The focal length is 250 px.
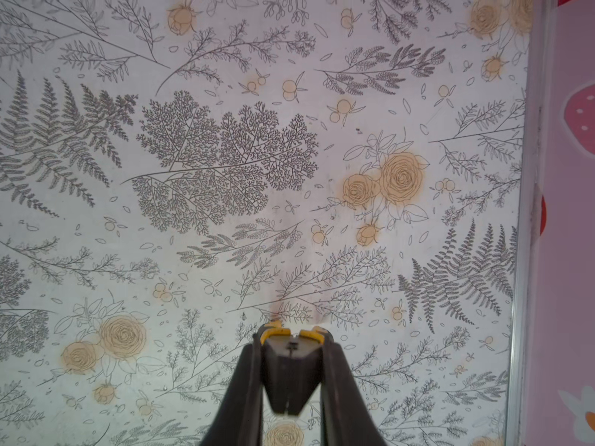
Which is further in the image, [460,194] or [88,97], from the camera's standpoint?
[460,194]

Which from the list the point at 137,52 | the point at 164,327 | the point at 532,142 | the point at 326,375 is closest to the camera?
the point at 326,375

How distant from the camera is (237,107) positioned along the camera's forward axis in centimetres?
19.9

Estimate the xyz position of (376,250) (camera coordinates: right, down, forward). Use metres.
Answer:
(0.074, 0.024, 0.238)

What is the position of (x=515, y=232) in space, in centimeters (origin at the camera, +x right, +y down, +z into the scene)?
(21.8, 0.9, 25.9)

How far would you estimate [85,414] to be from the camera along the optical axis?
0.744 ft

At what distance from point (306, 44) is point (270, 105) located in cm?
5.3

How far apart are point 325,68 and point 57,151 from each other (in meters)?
0.218

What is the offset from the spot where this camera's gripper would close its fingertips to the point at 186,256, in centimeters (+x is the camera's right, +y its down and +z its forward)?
(-9.3, -2.2, 11.8)

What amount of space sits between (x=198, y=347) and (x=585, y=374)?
14.71 inches

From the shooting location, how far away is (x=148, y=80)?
0.611 ft

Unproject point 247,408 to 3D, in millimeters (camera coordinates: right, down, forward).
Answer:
(-12, 40, 58)

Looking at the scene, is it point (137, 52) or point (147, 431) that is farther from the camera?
point (147, 431)

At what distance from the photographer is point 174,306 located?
0.724ft

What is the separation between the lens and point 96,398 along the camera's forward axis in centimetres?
22.6

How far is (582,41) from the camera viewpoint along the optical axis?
226 mm

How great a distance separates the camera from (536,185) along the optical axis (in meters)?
0.258

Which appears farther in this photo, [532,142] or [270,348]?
[532,142]

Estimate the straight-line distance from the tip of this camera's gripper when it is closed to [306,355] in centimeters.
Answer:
2.0

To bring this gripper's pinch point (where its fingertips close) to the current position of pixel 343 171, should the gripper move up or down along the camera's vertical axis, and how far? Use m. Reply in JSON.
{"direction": "up", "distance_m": 0.091}

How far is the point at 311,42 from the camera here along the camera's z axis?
199mm

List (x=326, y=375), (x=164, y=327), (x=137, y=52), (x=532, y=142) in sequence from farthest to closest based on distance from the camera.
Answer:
(x=532, y=142) → (x=164, y=327) → (x=137, y=52) → (x=326, y=375)

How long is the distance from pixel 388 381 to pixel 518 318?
0.497 ft

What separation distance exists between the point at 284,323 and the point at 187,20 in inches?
9.77

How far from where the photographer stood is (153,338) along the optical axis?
22.3 centimetres

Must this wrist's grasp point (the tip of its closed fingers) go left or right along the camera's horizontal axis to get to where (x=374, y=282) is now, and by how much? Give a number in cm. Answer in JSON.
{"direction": "right", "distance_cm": 7.6}

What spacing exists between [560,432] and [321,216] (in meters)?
0.333
